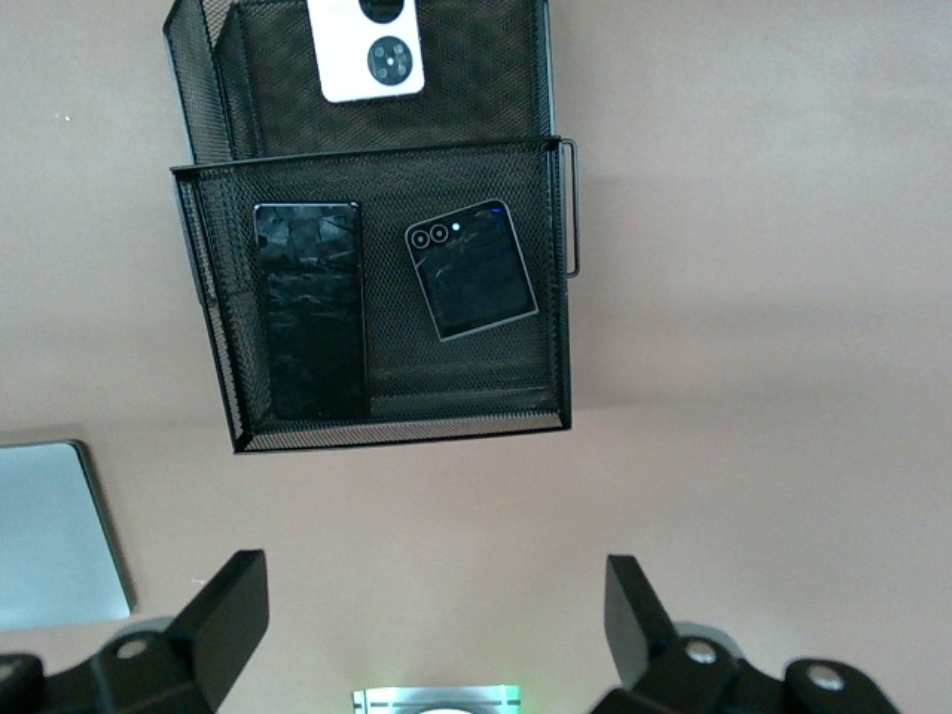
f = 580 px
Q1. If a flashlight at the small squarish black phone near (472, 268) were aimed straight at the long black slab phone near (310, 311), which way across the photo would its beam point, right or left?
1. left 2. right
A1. 1

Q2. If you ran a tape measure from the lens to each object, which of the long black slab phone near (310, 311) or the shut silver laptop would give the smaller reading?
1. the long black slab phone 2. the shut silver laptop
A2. 1

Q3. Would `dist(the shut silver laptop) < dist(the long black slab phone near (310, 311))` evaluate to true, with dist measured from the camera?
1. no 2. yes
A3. 1

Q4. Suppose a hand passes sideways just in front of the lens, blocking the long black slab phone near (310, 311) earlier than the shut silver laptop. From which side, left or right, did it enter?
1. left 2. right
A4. 2

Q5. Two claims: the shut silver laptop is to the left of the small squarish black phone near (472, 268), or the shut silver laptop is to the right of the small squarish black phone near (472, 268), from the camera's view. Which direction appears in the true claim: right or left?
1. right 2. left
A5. 2

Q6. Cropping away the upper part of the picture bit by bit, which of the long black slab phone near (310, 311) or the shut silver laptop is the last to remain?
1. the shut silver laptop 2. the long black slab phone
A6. 1

